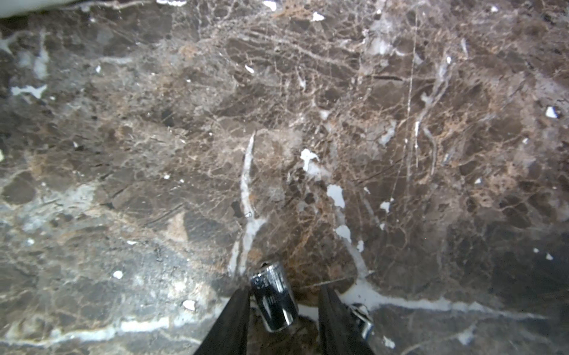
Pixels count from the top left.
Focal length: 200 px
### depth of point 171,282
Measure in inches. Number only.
4.1

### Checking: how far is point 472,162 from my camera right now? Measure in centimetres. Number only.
11.5

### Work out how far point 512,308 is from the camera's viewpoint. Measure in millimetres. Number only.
108

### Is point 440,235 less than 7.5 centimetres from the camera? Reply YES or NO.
NO

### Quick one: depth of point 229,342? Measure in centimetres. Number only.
6.3

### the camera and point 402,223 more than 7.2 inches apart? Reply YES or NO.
NO

